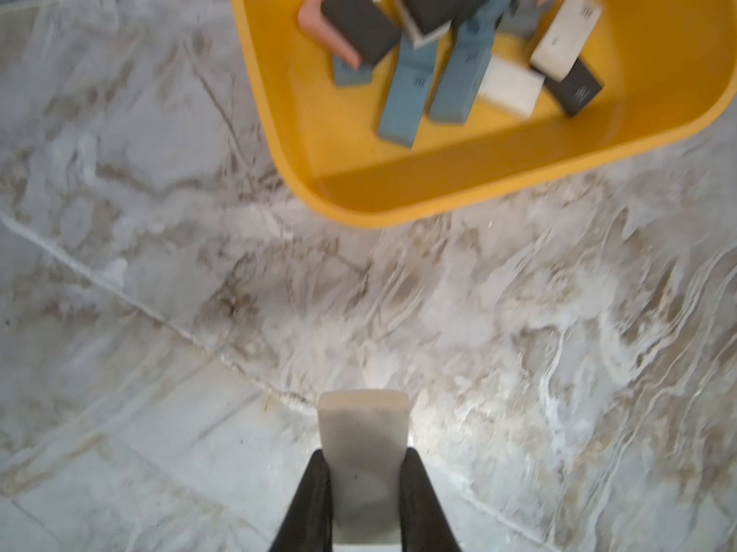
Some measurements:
Prompt: If the robot grabbed at the view's centre and missed the white eraser near 512,83, on which side of the white eraser near 512,83 did that attempt land, left or right?
Response: left

Prompt: If the hand sits mid-frame, which side of it, right or left, has more room to spare because of the off-white eraser near 564,39?
Response: left

